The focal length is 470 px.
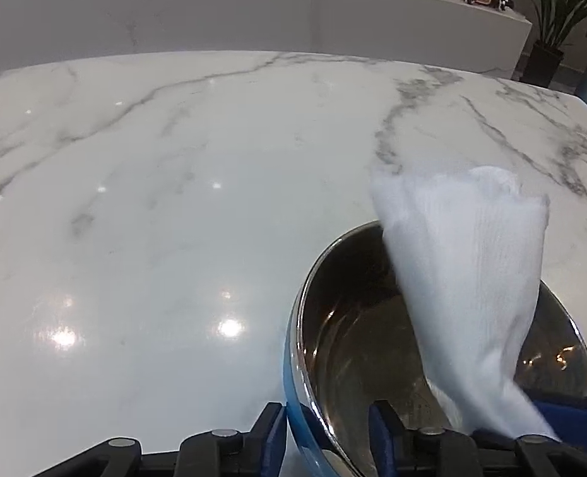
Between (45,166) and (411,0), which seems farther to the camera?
(411,0)

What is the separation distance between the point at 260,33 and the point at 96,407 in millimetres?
1342

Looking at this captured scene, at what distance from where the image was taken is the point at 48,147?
33.0 centimetres

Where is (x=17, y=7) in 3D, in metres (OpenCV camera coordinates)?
(-0.804, -0.695, 1.080)

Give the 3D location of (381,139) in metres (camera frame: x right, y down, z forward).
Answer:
(0.072, -0.084, 0.386)

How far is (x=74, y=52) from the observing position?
4.044ft

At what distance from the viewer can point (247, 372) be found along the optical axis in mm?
216

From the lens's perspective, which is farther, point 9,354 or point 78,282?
point 78,282

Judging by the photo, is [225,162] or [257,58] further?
[257,58]

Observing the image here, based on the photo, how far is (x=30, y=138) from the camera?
1.105ft

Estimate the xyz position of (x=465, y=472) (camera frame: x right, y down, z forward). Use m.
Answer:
(0.033, 0.044, 0.078)

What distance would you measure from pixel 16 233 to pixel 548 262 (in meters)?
0.362

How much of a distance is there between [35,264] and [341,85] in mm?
331

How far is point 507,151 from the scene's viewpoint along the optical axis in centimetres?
41.6

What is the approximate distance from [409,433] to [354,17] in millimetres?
1444

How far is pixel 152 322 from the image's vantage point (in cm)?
22.9

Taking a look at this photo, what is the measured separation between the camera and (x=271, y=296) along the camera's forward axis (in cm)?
25.2

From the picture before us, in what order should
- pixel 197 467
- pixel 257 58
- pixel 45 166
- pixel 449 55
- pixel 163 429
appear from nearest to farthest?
pixel 197 467
pixel 163 429
pixel 45 166
pixel 257 58
pixel 449 55

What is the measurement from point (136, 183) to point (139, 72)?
0.610 ft

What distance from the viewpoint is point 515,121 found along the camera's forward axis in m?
0.472

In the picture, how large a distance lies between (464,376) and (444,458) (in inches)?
2.23

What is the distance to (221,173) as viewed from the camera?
1.065 ft

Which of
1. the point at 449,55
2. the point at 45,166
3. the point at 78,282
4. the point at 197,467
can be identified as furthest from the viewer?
the point at 449,55
